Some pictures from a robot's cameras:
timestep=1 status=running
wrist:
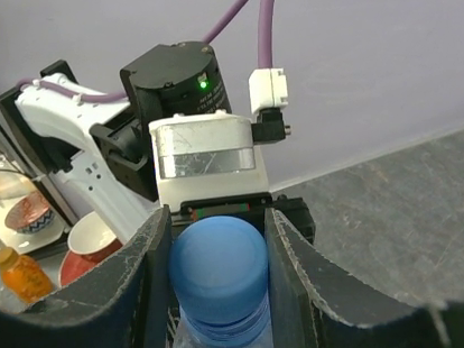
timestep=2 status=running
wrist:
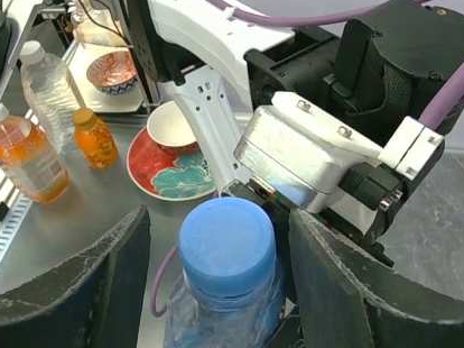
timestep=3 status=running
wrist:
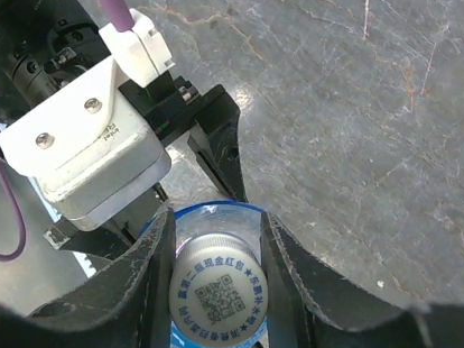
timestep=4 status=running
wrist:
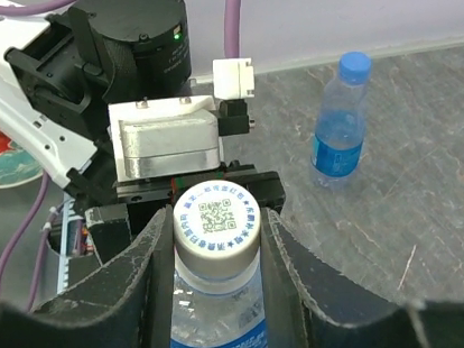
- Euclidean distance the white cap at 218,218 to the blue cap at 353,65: 361 mm
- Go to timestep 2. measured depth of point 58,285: 86 mm
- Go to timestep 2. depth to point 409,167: 152 mm
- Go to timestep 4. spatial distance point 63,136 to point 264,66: 414 mm
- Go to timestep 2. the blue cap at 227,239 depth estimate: 140 mm
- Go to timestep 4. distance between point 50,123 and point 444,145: 549 mm
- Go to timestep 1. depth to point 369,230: 743 mm
